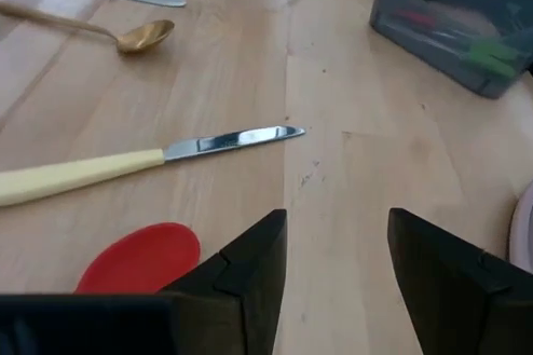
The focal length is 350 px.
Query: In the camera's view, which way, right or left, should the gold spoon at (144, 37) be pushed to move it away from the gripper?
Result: Left
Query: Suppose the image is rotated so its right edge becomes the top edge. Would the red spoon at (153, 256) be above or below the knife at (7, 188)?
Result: Above
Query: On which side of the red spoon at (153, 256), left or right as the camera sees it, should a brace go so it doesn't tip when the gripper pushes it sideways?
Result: Left
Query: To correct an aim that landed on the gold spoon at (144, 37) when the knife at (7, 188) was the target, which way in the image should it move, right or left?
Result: Left
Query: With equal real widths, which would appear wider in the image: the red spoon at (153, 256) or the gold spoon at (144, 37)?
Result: The red spoon
